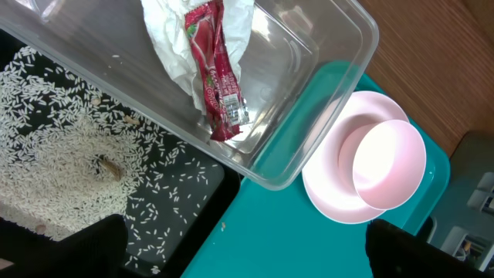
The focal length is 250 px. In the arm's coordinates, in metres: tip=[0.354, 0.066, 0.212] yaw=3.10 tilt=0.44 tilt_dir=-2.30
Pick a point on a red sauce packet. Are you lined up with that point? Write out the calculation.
Red sauce packet: pixel (204, 18)
Where the gripper would land: (195, 147)
Error right in the picture ≈ 0.007 m
Error up in the picture ≈ 0.133 m
Picture right, in the arm's axes = (cos(yaw), sin(yaw)) = (cos(3.10), sin(3.10)) = (-0.999, 0.042)
Picture up, in the arm's axes = (-sin(yaw), cos(yaw)) = (-0.042, -0.999)
Move = error right * picture right + error up * picture up = 0.007 * (-0.999, 0.042) + 0.133 * (-0.042, -0.999) = (-0.013, -0.133) m
Target = tip + move = (0.354, 0.066) + (-0.013, -0.133) = (0.341, -0.067) m
Length of the move = sqrt((-0.013)^2 + (-0.133)^2) = 0.134 m
Lined up (within 0.02 m)? 0.134 >= 0.02, so no
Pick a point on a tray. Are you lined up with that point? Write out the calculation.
Tray: pixel (279, 240)
Where the gripper would land: (195, 147)
Error right in the picture ≈ 0.112 m
Error up in the picture ≈ -0.134 m
Picture right, in the arm's axes = (cos(yaw), sin(yaw)) = (cos(3.10), sin(3.10)) = (-0.999, 0.042)
Picture up, in the arm's axes = (-sin(yaw), cos(yaw)) = (-0.042, -0.999)
Move = error right * picture right + error up * picture up = 0.112 * (-0.999, 0.042) + (-0.134) * (-0.042, -0.999) = (-0.106, 0.139) m
Target = tip + move = (0.354, 0.066) + (-0.106, 0.139) = (0.248, 0.205) m
Length of the move = sqrt((-0.106)^2 + 0.139^2) = 0.175 m
Lined up (within 0.02 m)? 0.175 >= 0.02, so no
